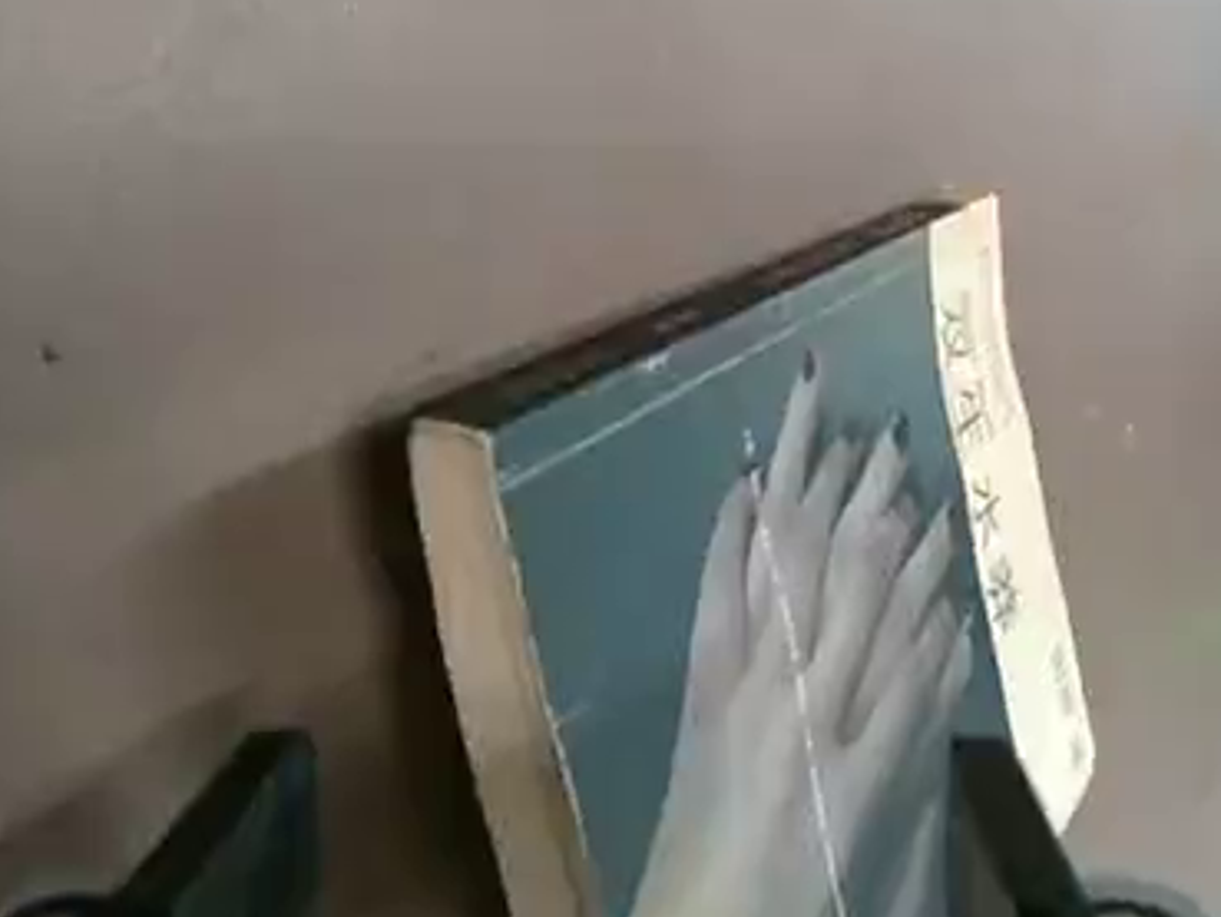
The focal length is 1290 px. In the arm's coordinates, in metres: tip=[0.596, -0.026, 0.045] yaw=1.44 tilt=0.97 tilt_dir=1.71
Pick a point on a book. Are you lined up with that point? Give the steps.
Book: pixel (769, 637)
Where the gripper would land if lowered straight down: (552, 753)
Gap right in the image ≈ 0.058 m
Gap up in the image ≈ 0.008 m
Image right, in the arm's axes = (cos(yaw), sin(yaw)) = (cos(1.44), sin(1.44)) = (0.130, 0.991)
Image up, in the arm's axes = (-sin(yaw), cos(yaw)) = (-0.991, 0.130)
Move = gap right × image right + gap up × image up = 0.058 × (0.130, 0.991) + 0.008 × (-0.991, 0.130) = (0.000, 0.059) m
Target = tip + move = (0.596, -0.026) + (0.000, 0.059) = (0.596, 0.033) m
Distance to move = √(0.000² + 0.059²) = 0.059 m
Lined up (within 0.02 m)? 0.059 ≥ 0.02, so no
